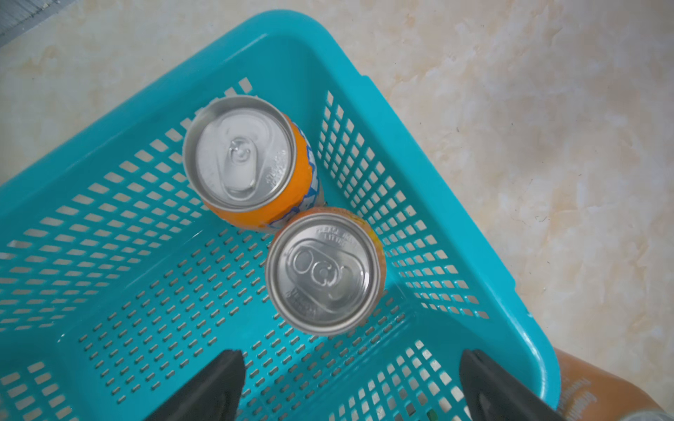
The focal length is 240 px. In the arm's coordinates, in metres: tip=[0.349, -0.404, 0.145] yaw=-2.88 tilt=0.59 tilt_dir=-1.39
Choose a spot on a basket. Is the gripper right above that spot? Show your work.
Basket: pixel (431, 197)
Where the gripper would land: (337, 296)
Error right in the image ≈ 0.046 m
Error up in the image ≈ 0.065 m
Image right, in the arm's axes = (cos(yaw), sin(yaw)) = (cos(-2.88), sin(-2.88)) = (-0.966, -0.259)
Image up, in the arm's axes = (-sin(yaw), cos(yaw)) = (0.259, -0.966)
Move = error right × image right + error up × image up = 0.046 × (-0.966, -0.259) + 0.065 × (0.259, -0.966) = (-0.028, -0.075) m
New position = tip + move = (0.349, -0.404) + (-0.028, -0.075) = (0.321, -0.479) m
Distance to move = √((-0.028)² + (-0.075)²) = 0.080 m
Lined up (within 0.02 m)? 0.080 ≥ 0.02, so no
